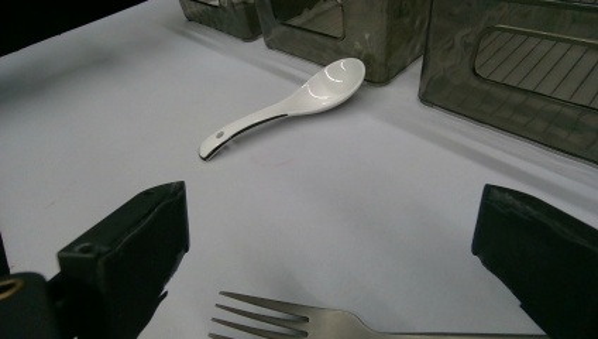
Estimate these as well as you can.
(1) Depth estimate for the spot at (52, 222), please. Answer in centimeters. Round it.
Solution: 20
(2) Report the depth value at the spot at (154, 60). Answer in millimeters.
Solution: 353
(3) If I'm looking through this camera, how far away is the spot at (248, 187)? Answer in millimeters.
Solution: 195
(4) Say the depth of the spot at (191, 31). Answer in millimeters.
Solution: 391
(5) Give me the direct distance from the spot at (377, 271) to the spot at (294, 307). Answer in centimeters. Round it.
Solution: 4
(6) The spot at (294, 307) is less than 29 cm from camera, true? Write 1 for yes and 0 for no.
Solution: 1
